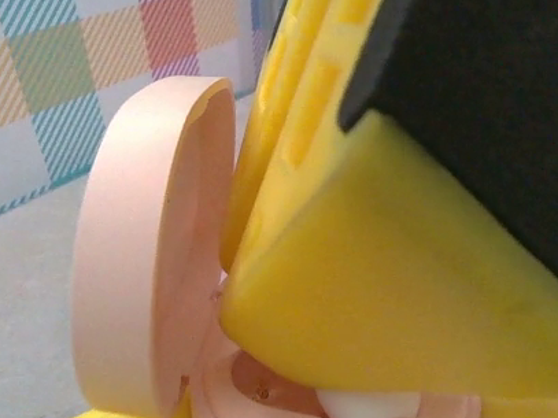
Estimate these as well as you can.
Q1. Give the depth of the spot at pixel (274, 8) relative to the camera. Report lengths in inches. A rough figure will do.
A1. 34 in

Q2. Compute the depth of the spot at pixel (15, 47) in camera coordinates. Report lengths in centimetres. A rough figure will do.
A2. 59 cm

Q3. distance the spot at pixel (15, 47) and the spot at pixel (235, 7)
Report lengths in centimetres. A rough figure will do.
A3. 35 cm

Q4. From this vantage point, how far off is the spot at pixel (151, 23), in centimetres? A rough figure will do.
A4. 72 cm

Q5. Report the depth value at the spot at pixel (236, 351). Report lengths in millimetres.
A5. 73 mm

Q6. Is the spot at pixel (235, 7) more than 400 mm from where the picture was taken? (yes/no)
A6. yes

